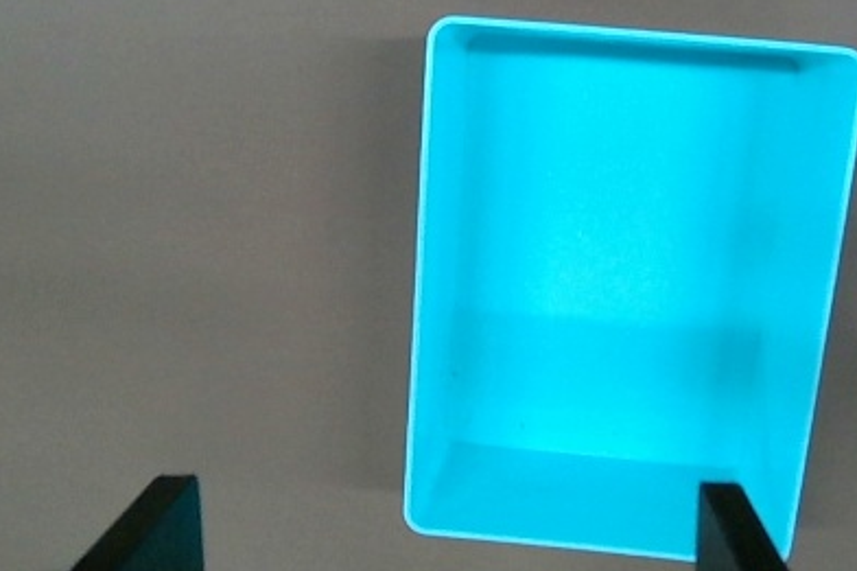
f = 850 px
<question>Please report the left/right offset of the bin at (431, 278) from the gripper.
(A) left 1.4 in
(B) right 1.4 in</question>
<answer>A</answer>
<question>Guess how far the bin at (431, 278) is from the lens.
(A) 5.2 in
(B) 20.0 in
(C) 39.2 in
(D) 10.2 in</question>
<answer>B</answer>
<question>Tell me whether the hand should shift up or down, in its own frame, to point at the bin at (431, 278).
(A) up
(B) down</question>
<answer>B</answer>
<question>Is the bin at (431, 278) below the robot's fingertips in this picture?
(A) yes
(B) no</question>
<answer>B</answer>
